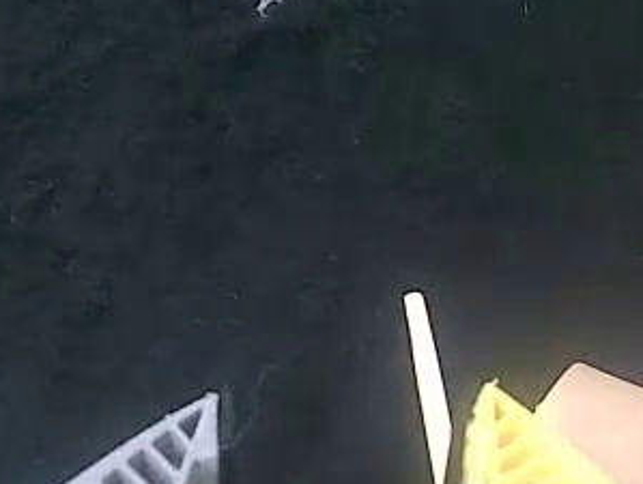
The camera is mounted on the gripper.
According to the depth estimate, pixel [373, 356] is 220 mm from the camera.
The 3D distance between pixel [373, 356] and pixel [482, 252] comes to 37 mm.
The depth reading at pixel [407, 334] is 222 mm.
